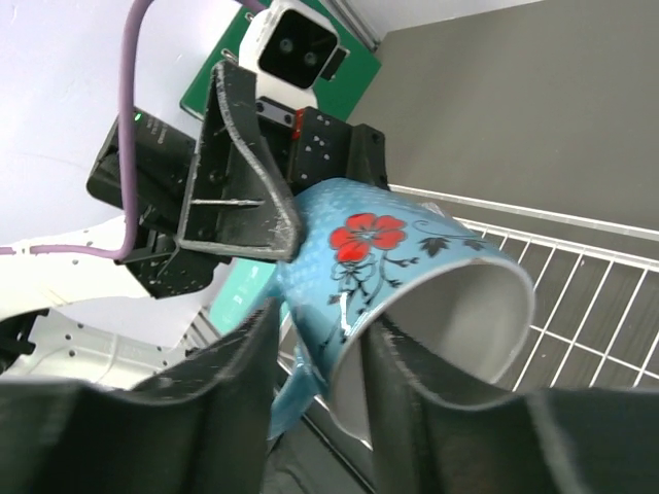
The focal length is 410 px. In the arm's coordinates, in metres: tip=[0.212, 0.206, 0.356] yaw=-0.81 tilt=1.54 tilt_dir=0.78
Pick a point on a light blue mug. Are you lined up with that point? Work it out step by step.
Light blue mug: pixel (378, 252)
Spot straight below the gripper: (319, 305)
Offset right in the image ~ 0.033 m
Offset up in the image ~ 0.003 m
Image right, in the arm's axes = (cos(yaw), sin(yaw)) = (cos(-0.81), sin(-0.81)) = (0.689, -0.724)
Image up, in the arm's axes = (-sin(yaw), cos(yaw)) = (0.724, 0.689)
Move = offset right * image right + offset up * image up = 0.033 * (0.689, -0.724) + 0.003 * (0.724, 0.689) = (0.025, -0.022) m
Goal = tip + move = (0.212, 0.206) + (0.025, -0.022) = (0.237, 0.184) m
Distance to move = sqrt(0.025**2 + (-0.022)**2) = 0.033 m
Lined up (within 0.02 m)? 0.033 >= 0.02, so no
